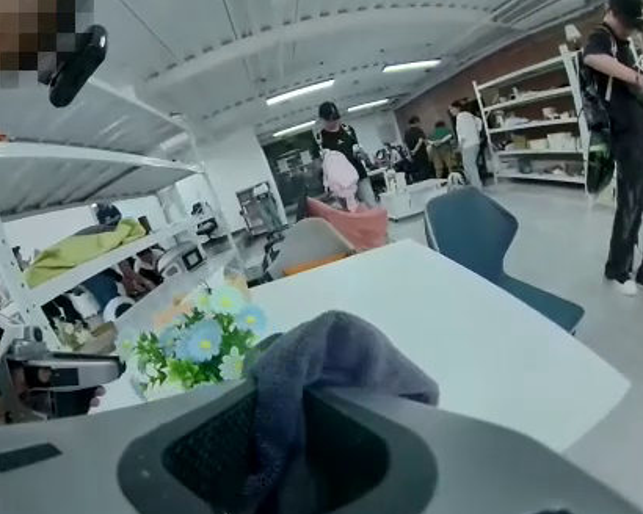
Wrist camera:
Give me the direct distance from the dark blue cloth seen at [320, 350] to the blue chair seen at [493, 248]. (Unit: inches)
=> 39.9
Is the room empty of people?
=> No, several people are there.
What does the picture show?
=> A dark cloth draped over a grey chair back beside a white table, in a large room with shelves and several people.
How far is the spot at [232, 69] to the spot at [113, 249] (inches)?
=> 135.9
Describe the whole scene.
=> A white table stands in a large, bright room with chairs around it and blue and white flowers near its edge. A dark cloth hangs over a grey chair back in the foreground. Several people stand in the background near white shelving units.
Has the spot at [342, 325] got more than 7 in of space between it and the camera? True or false?
=> false
What's the z-distance of the blue chair seen at [493, 248] from the camera (inches)?
=> 33.5
